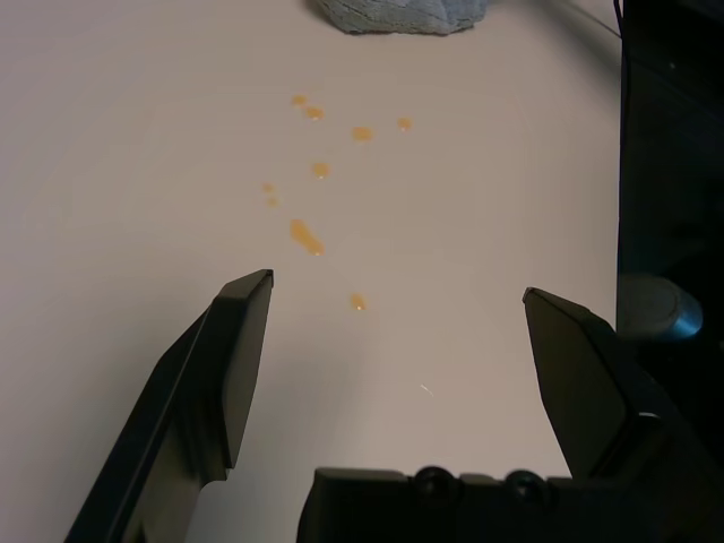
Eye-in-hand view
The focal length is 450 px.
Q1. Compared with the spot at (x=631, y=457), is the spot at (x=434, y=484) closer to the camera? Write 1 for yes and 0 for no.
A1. 1

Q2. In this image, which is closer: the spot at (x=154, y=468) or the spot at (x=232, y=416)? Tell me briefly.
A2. Should be the spot at (x=154, y=468).

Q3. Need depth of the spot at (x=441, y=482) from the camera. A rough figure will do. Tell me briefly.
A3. 6 cm or so.

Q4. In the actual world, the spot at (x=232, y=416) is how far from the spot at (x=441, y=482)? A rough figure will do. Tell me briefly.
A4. Around 5 cm.

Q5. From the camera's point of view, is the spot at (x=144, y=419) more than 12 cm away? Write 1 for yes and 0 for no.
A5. 0

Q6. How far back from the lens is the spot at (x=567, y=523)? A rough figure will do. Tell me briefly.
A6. Roughly 6 cm from the viewpoint.

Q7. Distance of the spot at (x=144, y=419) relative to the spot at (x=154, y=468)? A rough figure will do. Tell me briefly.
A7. 1 cm

